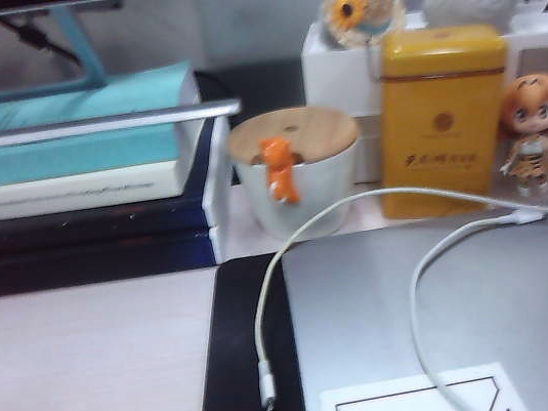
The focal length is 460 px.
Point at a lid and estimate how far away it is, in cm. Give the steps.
Position in the image: (318, 132)
Edge pixels: (230, 134), (357, 134)
Size in pixels = 357 - 230 = 127 px
Real size ~ 10.3 cm
Depth = focal length * real size / size in pixels = 460 * 10.3 / 127 = 37.3 cm
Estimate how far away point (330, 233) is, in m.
0.38
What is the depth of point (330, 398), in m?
0.23
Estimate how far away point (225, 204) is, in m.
0.41
